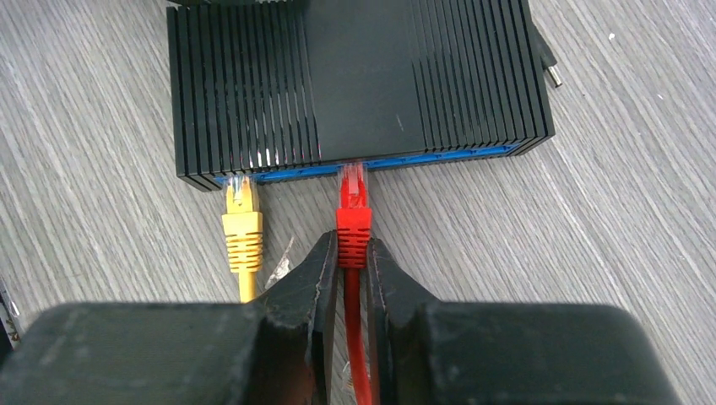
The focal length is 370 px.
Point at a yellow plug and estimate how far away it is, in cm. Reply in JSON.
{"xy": [242, 219], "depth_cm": 13.2}
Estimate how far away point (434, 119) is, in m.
0.134
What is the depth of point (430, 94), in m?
0.135
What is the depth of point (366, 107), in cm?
13.4
